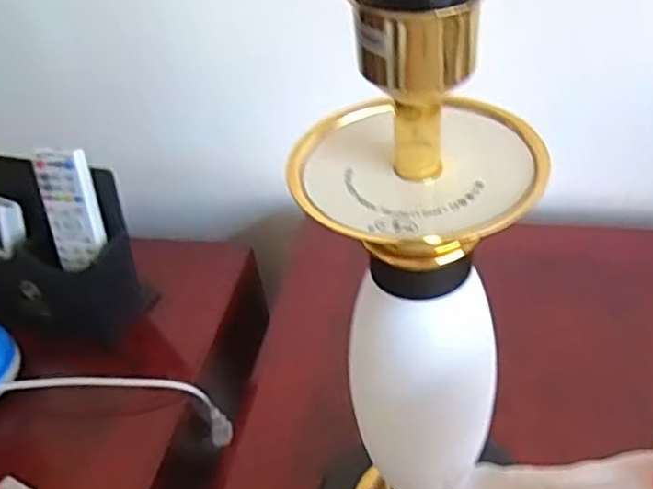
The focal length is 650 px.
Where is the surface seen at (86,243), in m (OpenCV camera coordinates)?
(-0.224, 0.003, 0.667)

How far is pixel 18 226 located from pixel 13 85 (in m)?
0.248

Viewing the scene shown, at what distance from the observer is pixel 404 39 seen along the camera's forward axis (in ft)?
0.754

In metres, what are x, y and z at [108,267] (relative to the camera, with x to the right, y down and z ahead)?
(-0.209, 0.028, 0.681)

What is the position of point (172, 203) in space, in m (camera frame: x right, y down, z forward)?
(-0.196, -0.049, 0.910)

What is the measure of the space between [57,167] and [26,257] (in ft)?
0.355

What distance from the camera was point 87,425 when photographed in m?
0.649

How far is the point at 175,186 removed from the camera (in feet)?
2.994

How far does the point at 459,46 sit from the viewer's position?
0.768ft

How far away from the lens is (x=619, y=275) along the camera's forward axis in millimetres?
659

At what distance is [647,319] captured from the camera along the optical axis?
24.41 inches

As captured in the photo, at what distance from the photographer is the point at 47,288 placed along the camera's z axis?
27.25 inches

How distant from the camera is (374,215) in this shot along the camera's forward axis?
0.830 feet

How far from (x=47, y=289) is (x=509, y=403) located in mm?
468

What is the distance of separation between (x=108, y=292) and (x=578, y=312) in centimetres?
47.0

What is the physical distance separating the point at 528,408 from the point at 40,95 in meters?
0.682

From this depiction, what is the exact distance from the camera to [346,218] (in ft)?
0.835
